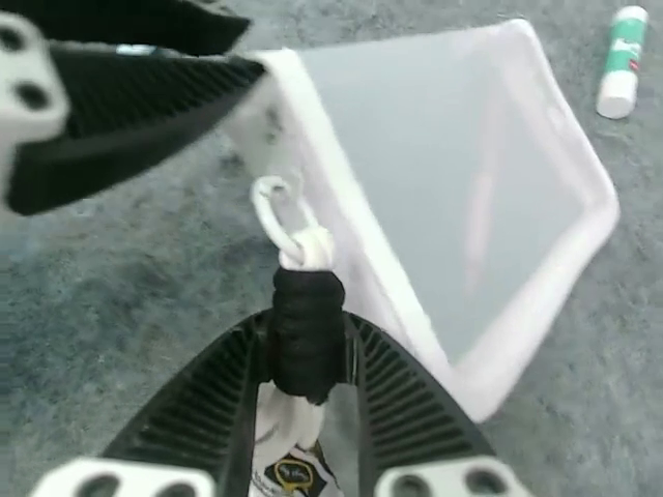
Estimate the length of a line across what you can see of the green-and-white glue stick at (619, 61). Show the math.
Real size ≈ 1.9 cm
Edge pixels: (607, 59), (638, 65)
Size in pixels = √((638 − 607)² + (65 − 59)²) = 32 px
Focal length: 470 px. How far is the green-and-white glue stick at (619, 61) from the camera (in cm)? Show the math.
Depth = focal length × real size ÷ size in pixels = 470 × 1.9 ÷ 32 = 27.9 cm
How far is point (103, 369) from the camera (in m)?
0.20
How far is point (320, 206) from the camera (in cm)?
15.7
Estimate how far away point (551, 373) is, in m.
0.24
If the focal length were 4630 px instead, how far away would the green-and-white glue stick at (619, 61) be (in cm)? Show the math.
Depth = focal length × real size ÷ size in pixels = 4630 × 1.9 ÷ 32 = 274.9 cm
